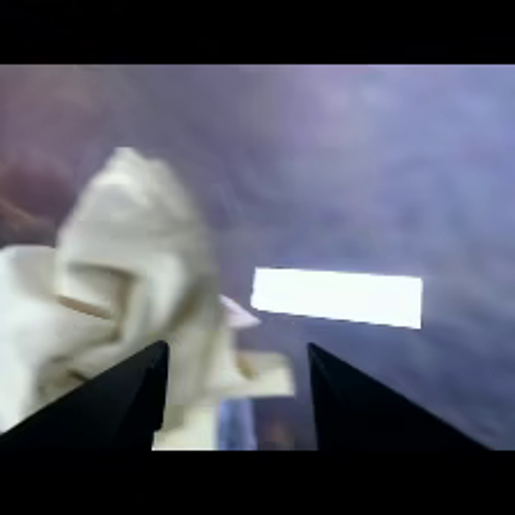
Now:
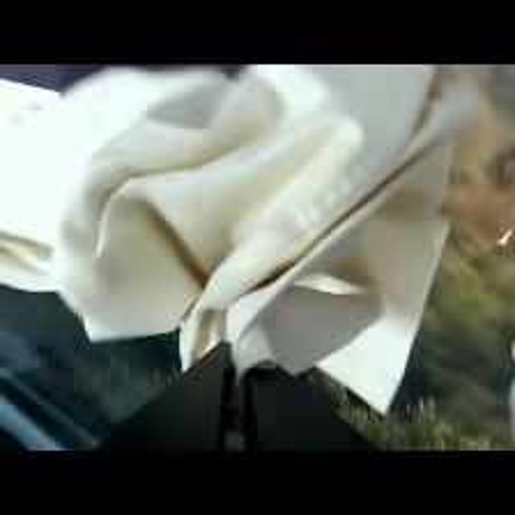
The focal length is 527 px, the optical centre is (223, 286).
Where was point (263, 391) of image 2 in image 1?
on the gripper
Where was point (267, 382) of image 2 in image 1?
on the gripper
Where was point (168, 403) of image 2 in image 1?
on the gripper
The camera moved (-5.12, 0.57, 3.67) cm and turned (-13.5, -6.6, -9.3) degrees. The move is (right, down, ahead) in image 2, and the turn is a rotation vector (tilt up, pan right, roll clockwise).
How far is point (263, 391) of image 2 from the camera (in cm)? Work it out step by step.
Match in image 1: it moves with the camera, so can't triangulate
Estimated depth ≈ 12.3 cm
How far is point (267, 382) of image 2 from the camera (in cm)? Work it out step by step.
Match in image 1: it moves with the camera, so can't triangulate
Estimated depth ≈ 12.8 cm
